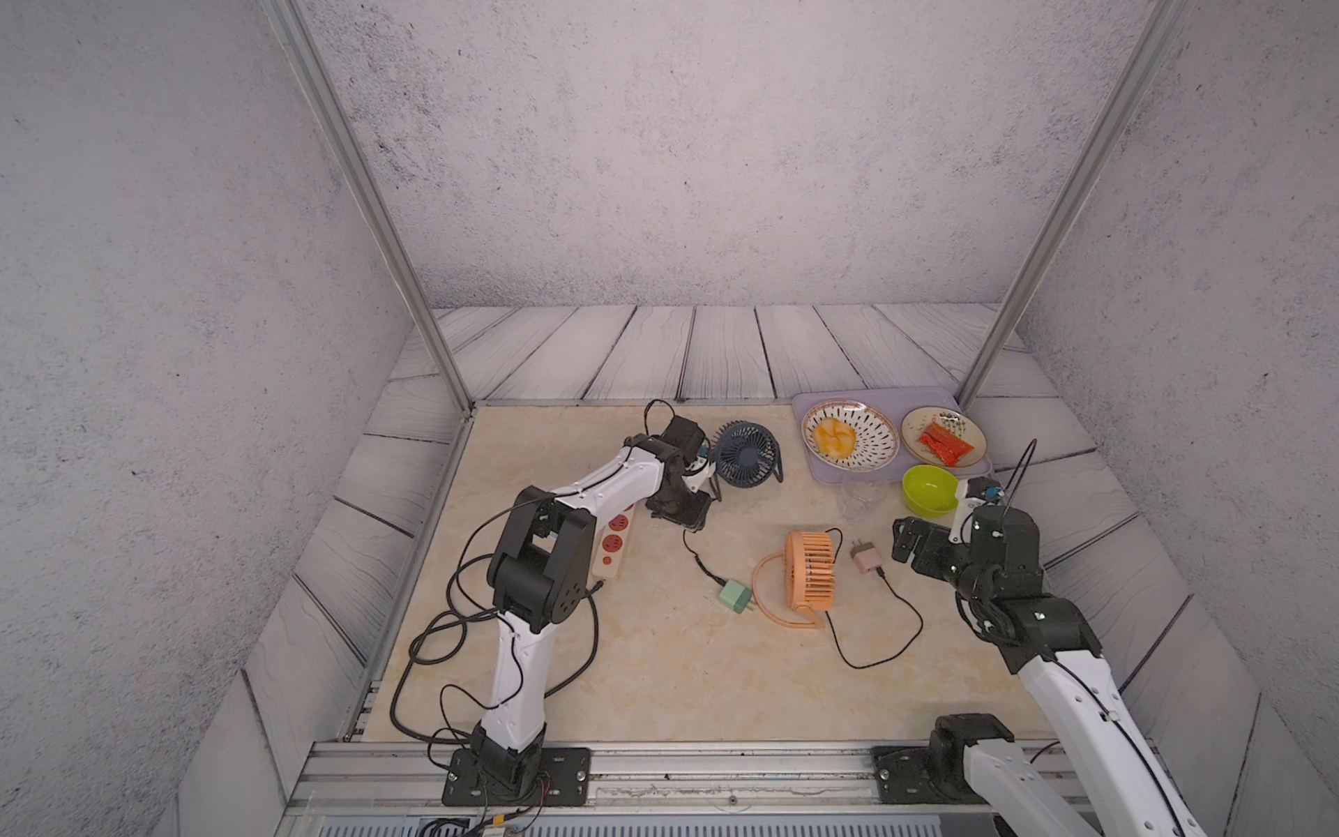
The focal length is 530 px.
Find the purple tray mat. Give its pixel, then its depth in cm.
(900, 403), 122.0 cm
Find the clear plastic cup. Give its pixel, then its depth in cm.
(861, 494), 103.8 cm
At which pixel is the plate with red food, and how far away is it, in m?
(937, 436), 1.131 m
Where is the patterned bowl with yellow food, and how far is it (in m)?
(850, 435), 1.122 m
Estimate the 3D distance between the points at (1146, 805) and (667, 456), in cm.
56.4
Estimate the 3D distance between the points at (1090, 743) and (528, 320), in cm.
107.1
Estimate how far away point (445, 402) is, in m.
1.201
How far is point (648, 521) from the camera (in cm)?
102.5
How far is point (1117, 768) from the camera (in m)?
0.434
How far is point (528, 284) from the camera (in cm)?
104.1
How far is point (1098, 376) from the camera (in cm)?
86.8
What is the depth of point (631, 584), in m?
0.947
